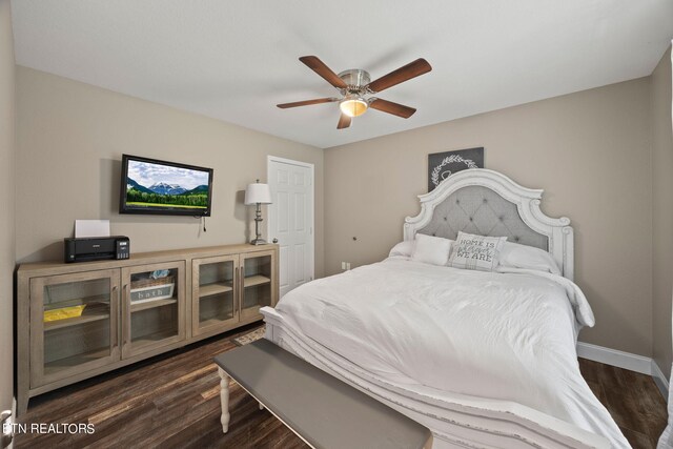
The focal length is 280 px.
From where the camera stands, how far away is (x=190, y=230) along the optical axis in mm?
3139

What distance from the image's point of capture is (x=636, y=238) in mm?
2377

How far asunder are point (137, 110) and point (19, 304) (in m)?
1.87

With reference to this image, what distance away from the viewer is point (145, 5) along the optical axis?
1569mm

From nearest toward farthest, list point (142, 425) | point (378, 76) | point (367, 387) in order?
point (367, 387), point (142, 425), point (378, 76)

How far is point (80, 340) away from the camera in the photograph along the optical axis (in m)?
2.23

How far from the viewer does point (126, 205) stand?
2564 mm

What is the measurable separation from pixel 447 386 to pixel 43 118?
341cm

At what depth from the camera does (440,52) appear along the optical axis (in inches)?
77.8

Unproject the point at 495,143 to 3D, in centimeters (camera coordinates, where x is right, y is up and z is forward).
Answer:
(177, 90, 309)

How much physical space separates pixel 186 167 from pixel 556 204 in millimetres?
3799

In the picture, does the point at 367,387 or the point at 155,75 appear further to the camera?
the point at 155,75

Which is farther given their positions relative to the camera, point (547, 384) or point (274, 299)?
point (274, 299)

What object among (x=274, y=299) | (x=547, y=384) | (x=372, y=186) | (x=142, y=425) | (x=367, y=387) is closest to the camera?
(x=547, y=384)

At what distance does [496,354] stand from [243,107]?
3.06 meters

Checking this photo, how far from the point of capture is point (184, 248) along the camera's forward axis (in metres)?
3.06

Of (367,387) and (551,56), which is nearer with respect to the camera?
(367,387)

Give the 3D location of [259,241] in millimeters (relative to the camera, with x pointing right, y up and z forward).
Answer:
(-988, -215, 3549)

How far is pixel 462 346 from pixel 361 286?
945 mm

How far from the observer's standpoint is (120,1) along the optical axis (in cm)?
154

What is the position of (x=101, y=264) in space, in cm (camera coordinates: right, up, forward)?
(-185, -31, 219)

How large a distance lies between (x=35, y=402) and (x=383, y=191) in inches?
153

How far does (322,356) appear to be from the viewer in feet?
5.57
